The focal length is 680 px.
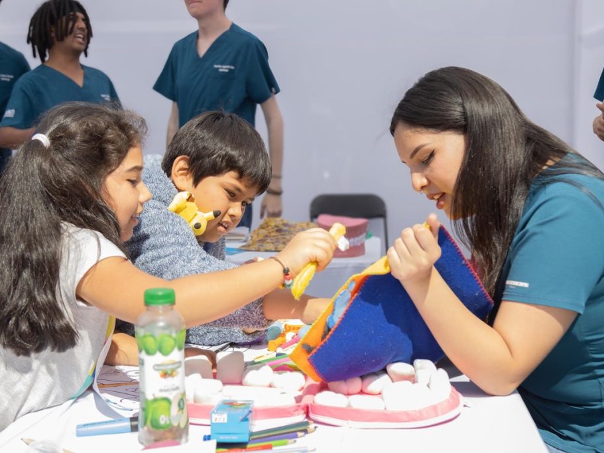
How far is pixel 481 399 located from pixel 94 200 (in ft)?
2.35

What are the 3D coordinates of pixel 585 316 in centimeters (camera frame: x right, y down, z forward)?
(47, 15, 113)

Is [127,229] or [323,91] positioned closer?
[127,229]

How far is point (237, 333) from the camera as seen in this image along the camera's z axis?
1.45m

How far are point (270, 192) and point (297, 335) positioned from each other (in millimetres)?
1845

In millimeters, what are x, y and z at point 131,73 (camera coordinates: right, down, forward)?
(-1061, -953, 4206)

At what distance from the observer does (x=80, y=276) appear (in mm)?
1066

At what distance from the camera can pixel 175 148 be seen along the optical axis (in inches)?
65.9

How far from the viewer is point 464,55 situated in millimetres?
4271

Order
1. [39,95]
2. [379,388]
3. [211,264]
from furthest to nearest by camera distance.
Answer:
1. [39,95]
2. [211,264]
3. [379,388]

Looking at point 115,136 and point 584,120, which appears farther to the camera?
point 584,120

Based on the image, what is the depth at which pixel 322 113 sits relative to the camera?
4366mm

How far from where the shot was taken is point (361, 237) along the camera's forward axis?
282 cm

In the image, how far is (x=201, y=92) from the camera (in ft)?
10.1

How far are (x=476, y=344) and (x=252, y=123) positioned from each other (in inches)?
88.1

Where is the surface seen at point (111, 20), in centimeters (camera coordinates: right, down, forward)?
(-118, -127, 417)

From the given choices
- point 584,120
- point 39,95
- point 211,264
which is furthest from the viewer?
point 584,120

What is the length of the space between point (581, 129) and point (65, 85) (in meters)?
2.81

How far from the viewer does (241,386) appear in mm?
1134

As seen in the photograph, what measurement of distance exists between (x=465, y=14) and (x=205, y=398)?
12.2 feet

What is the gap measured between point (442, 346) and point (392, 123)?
48 cm

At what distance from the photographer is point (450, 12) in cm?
421

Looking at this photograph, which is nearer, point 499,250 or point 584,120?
point 499,250
